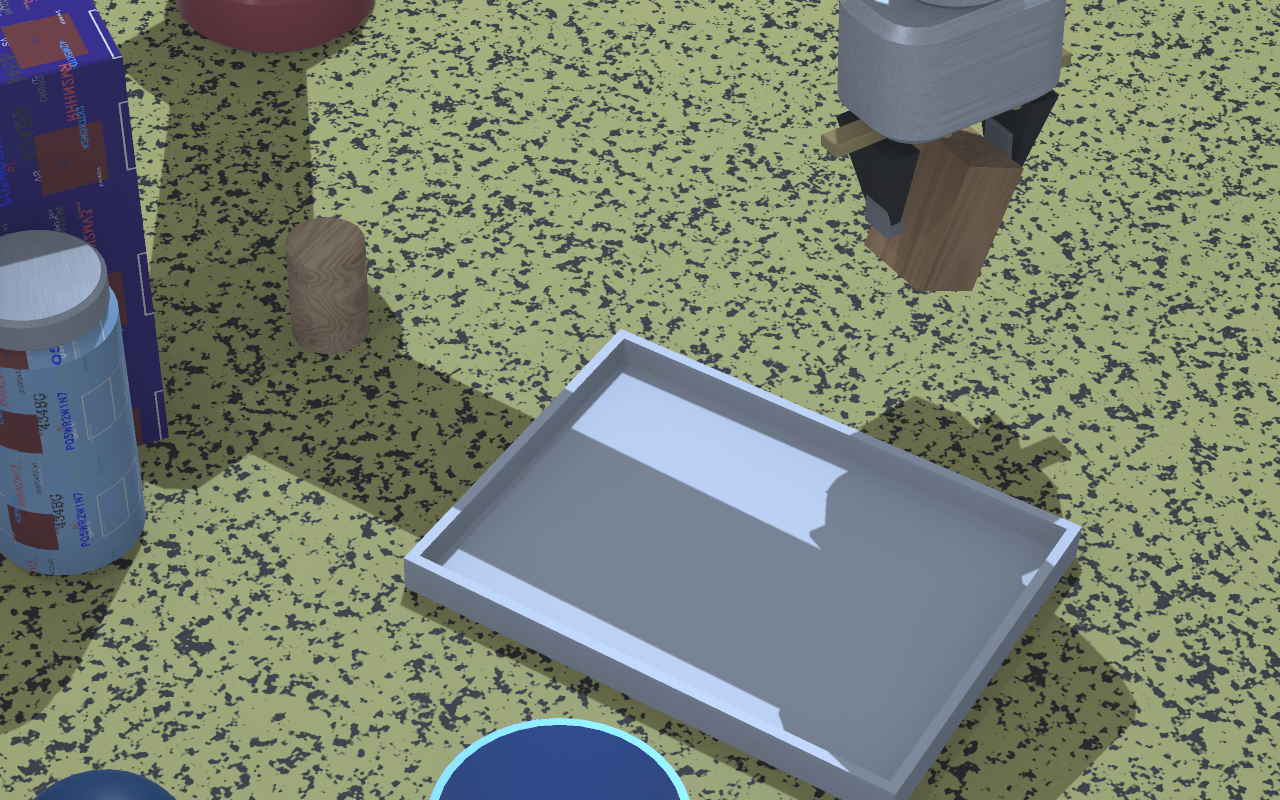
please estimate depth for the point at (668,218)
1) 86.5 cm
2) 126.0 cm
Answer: 2
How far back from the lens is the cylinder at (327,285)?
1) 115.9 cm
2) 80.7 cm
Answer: 1
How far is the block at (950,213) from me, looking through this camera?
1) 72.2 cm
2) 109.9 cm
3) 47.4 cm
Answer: 2
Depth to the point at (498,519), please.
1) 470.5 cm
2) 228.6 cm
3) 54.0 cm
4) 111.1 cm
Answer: 4
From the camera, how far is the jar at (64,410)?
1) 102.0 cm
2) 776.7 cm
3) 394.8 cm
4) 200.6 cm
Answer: 1
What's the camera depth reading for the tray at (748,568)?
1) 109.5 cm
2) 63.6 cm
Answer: 1
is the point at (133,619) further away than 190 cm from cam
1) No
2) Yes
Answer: 1
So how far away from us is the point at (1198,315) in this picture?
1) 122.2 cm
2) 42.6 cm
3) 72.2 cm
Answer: 1
